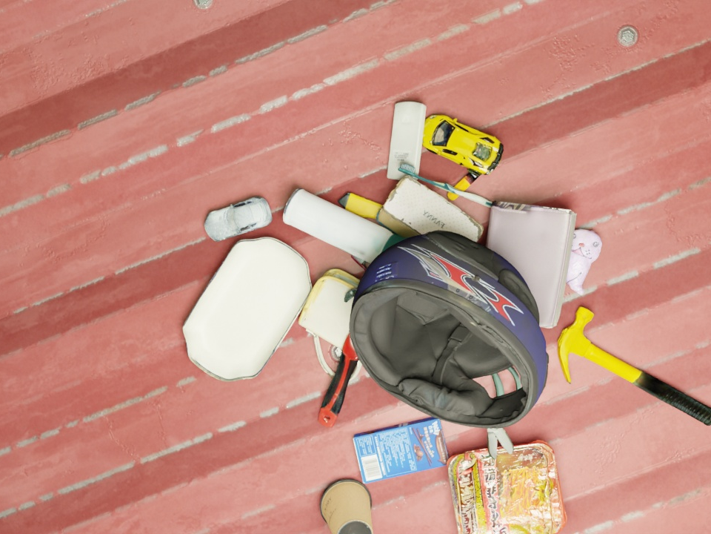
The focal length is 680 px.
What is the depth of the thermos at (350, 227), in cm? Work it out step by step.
Edges: (287, 200), (384, 249)
Physical size across the line of sight ≈ 18.4 cm
Size in pixels = sqrt((384 - 287)^2 + (249 - 200)^2) = 109 px
Distance from the camera = focal length * physical size / size in pixels = 680 * 18.4 / 109 = 114.8 cm
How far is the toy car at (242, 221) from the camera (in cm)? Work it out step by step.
Edges: (204, 230), (270, 207)
Physical size across the line of sight ≈ 12.1 cm
Size in pixels = sqrt((270 - 204)^2 + (230 - 207)^2) = 70 px
Distance from the camera = focal length * physical size / size in pixels = 680 * 12.1 / 70 = 117.5 cm
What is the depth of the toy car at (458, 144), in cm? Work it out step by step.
Edges: (424, 126), (499, 161)
Physical size across the line of sight ≈ 14.2 cm
Size in pixels = sqrt((499 - 424)^2 + (161 - 126)^2) = 83 px
Distance from the camera = focal length * physical size / size in pixels = 680 * 14.2 / 83 = 116.3 cm
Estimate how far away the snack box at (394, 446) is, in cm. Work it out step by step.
Edges: (357, 459), (445, 440)
Physical size across the line of sight ≈ 15.8 cm
Size in pixels = sqrt((445 - 357)^2 + (459 - 440)^2) = 90 px
Distance from the camera = focal length * physical size / size in pixels = 680 * 15.8 / 90 = 119.4 cm
